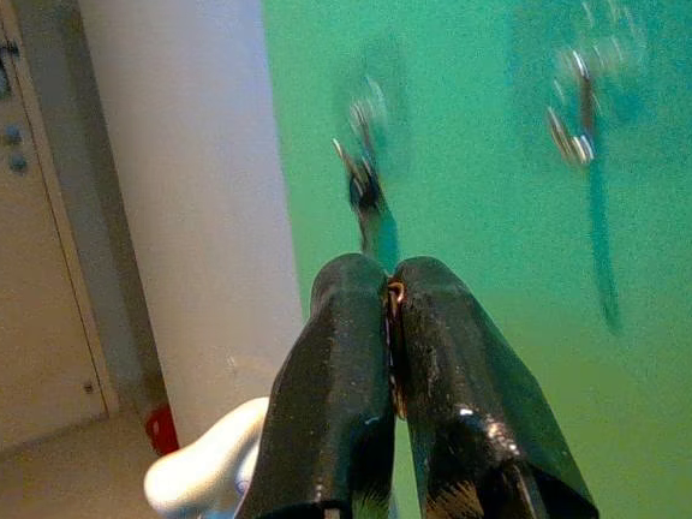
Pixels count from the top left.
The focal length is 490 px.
Operator: Find the depth of the spot at pixel 367,172. I need it in metres. A rough figure will do. Return JSON.
Robot: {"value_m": 0.22}
Operator: Now determine: the spot at pixel 304,234 or the spot at pixel 424,102, which is farther from the camera? Return JSON.
Robot: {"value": "spot at pixel 304,234"}
Operator: Please report the distance between the lens and the spot at pixel 272,51. I need it in metres. A rough figure will do. Return JSON.
Robot: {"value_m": 0.28}
Operator: Tell me if the spot at pixel 437,206 is farther away than the spot at pixel 625,185. Return JSON.
Robot: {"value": true}
